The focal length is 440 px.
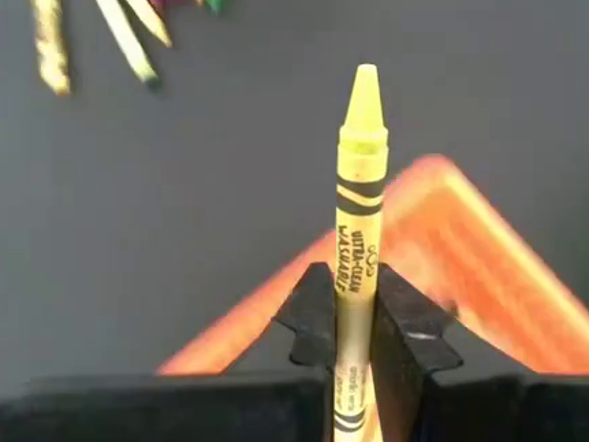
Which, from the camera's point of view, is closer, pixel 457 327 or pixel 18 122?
pixel 457 327

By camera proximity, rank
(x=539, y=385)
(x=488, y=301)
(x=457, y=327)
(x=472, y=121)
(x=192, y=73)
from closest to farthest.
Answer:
(x=539, y=385) < (x=457, y=327) < (x=488, y=301) < (x=472, y=121) < (x=192, y=73)

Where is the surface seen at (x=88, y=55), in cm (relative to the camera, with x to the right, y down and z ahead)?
(-11.2, -9.0, 24.3)

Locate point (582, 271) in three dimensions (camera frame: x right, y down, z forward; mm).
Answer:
(126, 22, 187)

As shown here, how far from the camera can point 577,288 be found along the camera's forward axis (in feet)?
0.612

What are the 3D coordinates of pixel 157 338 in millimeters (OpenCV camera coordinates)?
(-64, 55, 212)

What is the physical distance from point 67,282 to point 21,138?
0.084 meters

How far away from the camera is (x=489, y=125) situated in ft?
0.666

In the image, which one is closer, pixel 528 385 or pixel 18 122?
pixel 528 385

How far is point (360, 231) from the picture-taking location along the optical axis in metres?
0.082

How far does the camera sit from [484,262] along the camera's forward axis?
160 millimetres

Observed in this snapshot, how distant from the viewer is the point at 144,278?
218 mm

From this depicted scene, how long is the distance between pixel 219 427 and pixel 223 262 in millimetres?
178

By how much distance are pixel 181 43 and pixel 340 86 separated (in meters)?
0.090

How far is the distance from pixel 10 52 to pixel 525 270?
281mm

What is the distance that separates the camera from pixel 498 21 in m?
0.210

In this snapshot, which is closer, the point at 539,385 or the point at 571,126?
the point at 539,385

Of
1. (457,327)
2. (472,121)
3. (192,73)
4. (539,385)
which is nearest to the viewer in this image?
(539,385)

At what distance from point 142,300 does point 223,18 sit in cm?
15.0

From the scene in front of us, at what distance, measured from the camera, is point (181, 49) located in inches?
9.22

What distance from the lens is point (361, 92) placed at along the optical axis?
7.6 cm

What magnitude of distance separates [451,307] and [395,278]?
0.115 m

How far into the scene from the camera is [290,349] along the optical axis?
67 millimetres
